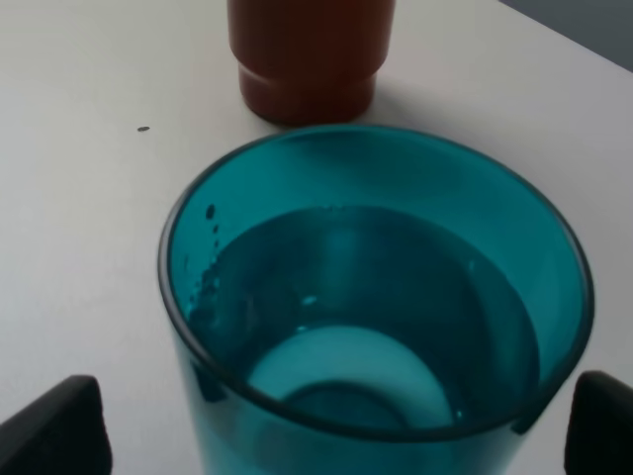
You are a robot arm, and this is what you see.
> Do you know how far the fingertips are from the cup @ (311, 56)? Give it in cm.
Measured at the fingertips, my distance to the cup @ (311, 56) is 18 centimetres.
